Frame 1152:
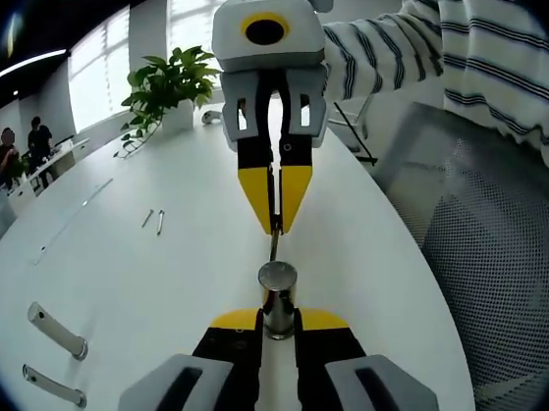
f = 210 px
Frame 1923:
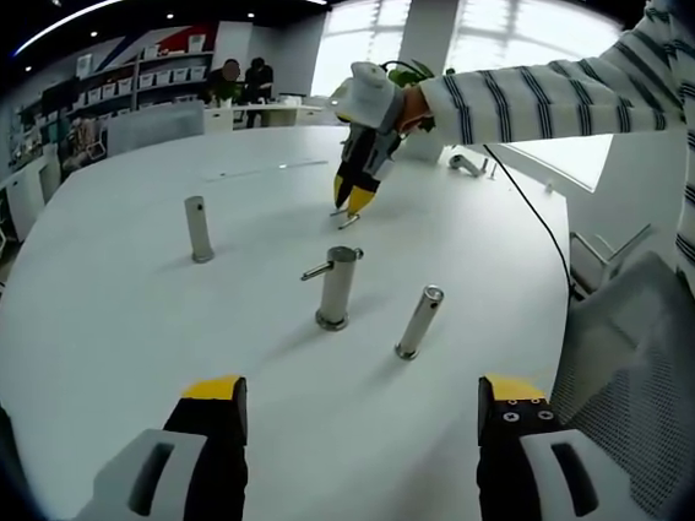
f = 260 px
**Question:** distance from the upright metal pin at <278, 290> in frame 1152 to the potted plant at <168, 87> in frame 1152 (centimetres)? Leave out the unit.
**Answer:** 78.4

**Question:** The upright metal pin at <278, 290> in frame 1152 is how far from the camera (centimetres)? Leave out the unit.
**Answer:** 9.6

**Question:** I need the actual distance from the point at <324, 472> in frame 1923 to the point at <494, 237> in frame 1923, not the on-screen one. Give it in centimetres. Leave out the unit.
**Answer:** 43.0

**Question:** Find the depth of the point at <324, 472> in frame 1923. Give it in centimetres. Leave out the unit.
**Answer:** 10.8

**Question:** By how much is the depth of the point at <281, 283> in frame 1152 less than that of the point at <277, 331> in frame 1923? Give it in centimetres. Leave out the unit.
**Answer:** 8.8

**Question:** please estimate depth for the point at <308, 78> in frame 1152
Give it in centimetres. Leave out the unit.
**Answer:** 13.2

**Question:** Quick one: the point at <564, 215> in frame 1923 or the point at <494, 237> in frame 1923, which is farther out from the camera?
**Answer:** point at <564, 215> in frame 1923

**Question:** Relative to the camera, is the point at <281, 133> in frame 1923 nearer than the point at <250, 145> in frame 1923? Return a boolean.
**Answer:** false

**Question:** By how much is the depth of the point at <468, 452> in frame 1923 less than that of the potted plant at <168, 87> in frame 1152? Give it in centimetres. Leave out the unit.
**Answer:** 47.1

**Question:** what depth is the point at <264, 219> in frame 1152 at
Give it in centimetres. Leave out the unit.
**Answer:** 13.9

